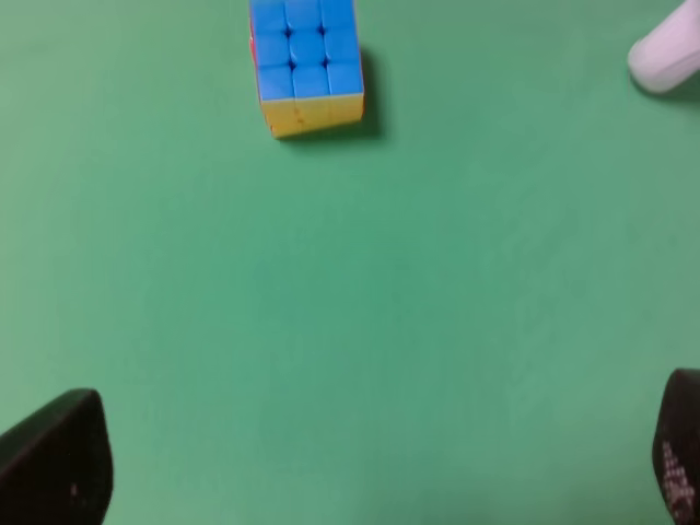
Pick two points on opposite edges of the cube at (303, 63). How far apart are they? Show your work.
True size ~ 5.6 cm
Edges: (256, 70), (360, 56)
Apparent size = sqrt((360 - 256)**2 + (70 - 56)**2) = 105 px
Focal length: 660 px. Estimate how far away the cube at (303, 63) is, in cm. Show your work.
Depth = focal length * true size / apparent size = 660 * 5.6 / 105 = 35.2 cm
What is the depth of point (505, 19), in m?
0.43
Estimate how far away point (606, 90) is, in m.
0.42
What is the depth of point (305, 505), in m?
0.38
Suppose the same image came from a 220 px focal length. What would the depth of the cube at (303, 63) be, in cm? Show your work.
Depth = focal length * true size / apparent size = 220 * 5.6 / 105 = 11.7 cm
